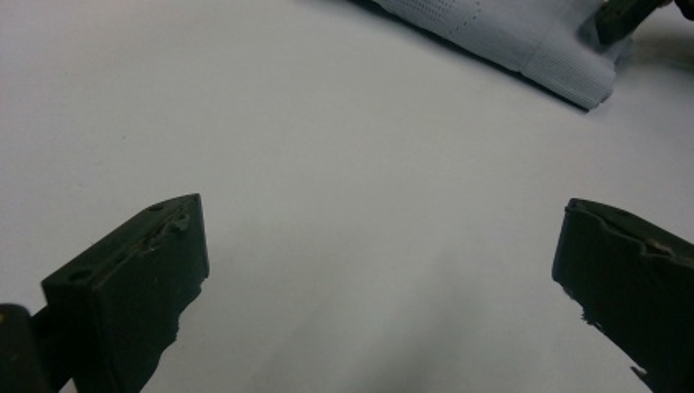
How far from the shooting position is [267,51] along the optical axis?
253 millimetres

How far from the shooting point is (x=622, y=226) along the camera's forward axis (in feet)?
0.23

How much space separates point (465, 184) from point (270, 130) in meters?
0.11

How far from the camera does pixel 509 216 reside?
178 millimetres

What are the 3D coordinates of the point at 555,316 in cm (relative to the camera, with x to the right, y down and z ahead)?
(8.6, 5.0, 14.6)

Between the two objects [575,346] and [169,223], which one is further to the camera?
[575,346]

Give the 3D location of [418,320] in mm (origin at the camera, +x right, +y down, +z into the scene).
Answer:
(28, 49, 140)

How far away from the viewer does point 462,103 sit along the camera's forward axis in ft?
0.78

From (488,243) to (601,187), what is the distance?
0.09m

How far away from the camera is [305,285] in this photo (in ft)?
0.47

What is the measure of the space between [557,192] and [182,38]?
0.27 m

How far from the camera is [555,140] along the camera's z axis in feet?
0.73

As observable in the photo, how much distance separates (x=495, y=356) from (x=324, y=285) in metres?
0.07

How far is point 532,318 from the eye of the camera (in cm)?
14.5

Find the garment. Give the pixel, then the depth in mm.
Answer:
[526,33], 248 mm

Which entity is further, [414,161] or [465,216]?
[414,161]

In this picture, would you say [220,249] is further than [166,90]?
No

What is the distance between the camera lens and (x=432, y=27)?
275 mm
